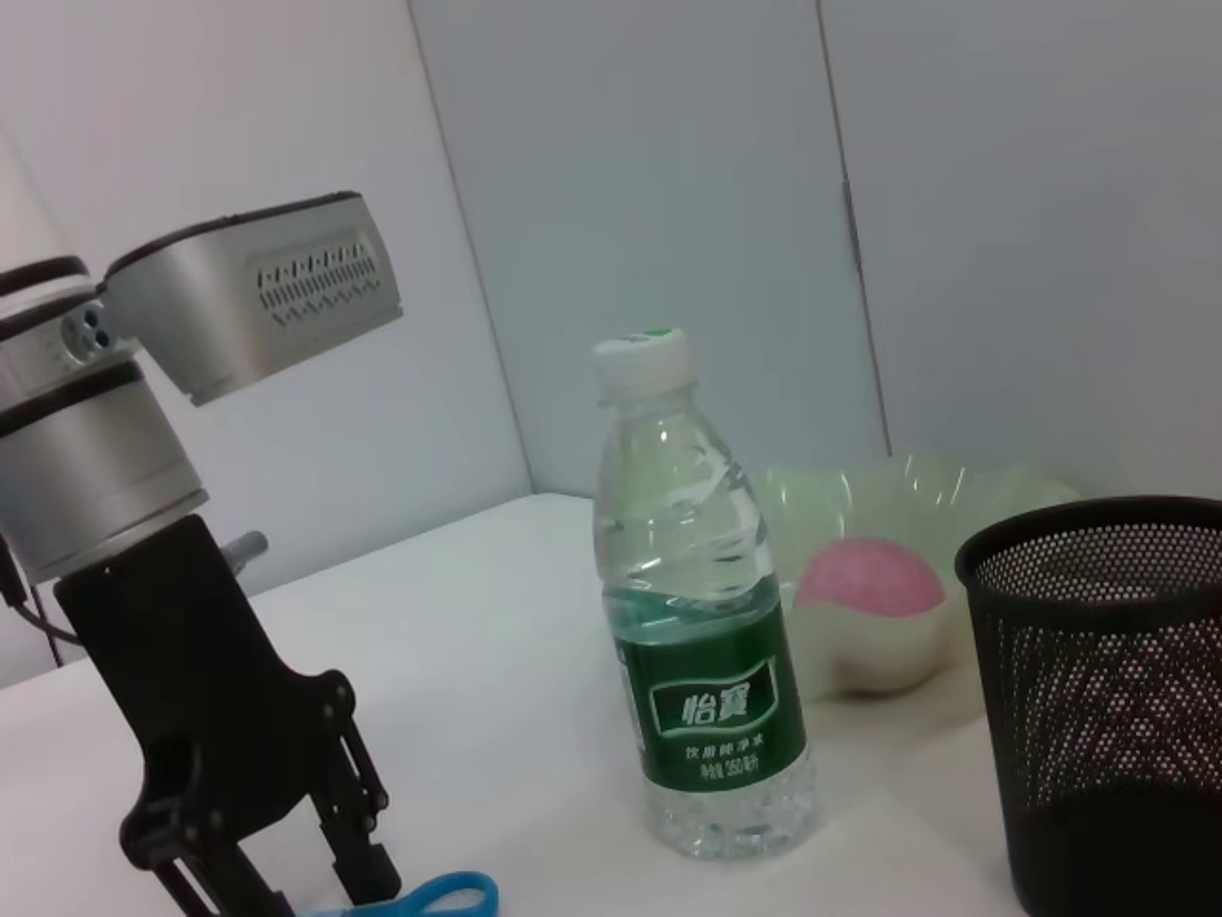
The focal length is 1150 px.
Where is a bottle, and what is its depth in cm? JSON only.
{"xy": [680, 543], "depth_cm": 36.7}
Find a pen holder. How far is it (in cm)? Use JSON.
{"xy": [1083, 839], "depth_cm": 30.7}
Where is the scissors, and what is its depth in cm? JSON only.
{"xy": [434, 889], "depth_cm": 40.2}
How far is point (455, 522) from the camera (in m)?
0.95
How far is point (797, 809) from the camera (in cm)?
39.5
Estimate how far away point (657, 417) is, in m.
0.37
